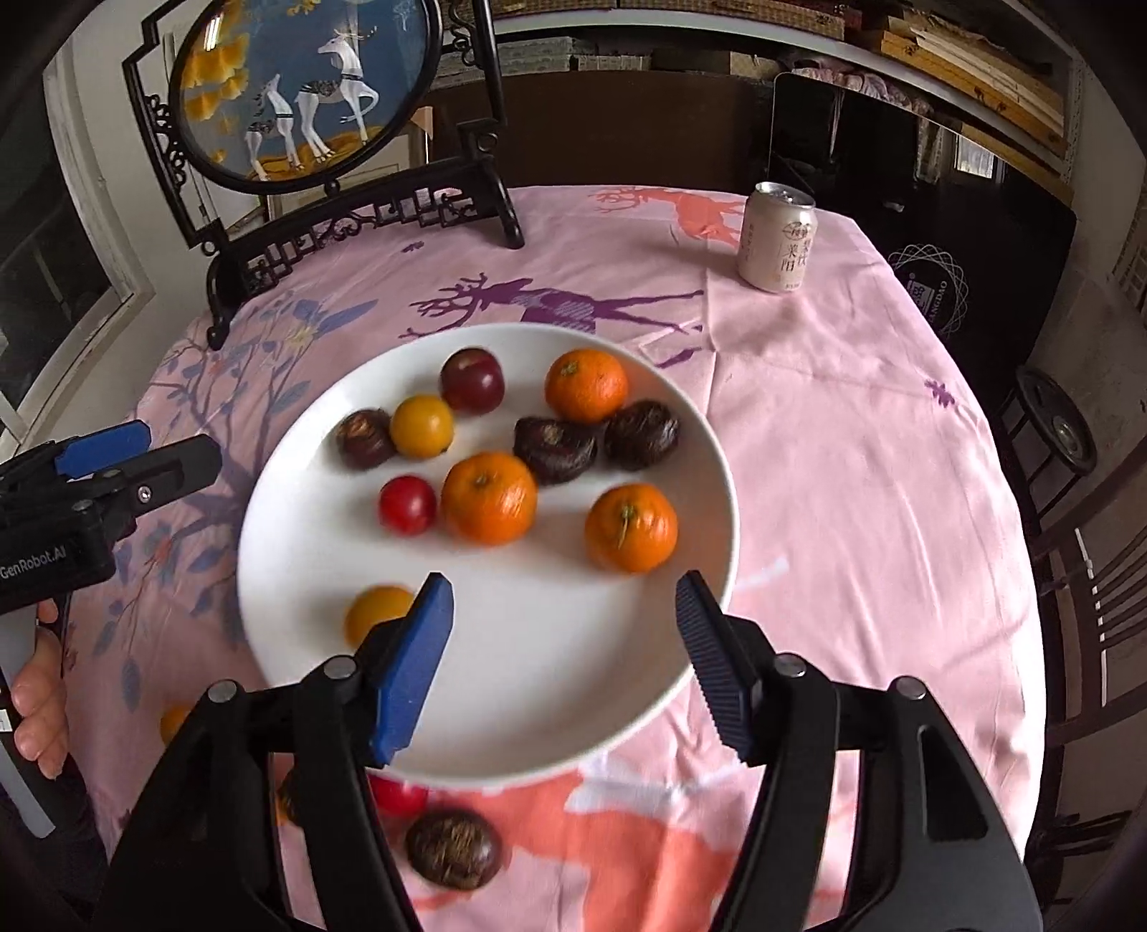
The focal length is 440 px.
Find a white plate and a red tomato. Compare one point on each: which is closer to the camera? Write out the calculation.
White plate: at (563, 655), depth ≈ 18.3 cm
Red tomato: at (408, 506), depth ≈ 20.3 cm
Comparison: 18.3 < 20.3
Closer to the camera: white plate
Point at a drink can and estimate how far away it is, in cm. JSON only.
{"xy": [778, 231], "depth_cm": 28.9}
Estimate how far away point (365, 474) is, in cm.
24.4
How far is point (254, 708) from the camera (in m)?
0.06
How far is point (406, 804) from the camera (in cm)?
13.2
